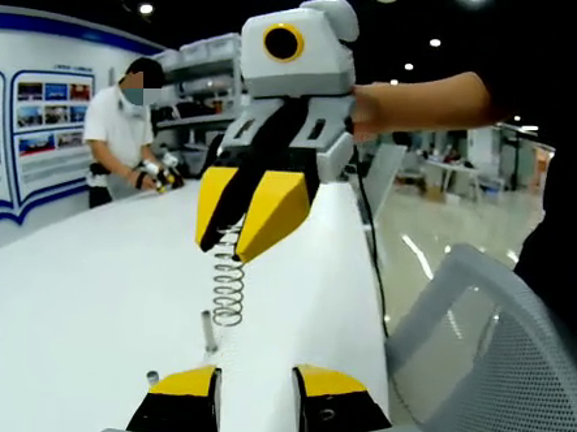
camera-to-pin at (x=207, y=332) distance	11.6 in
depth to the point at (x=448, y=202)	169.7 in
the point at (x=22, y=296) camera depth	13.6 in
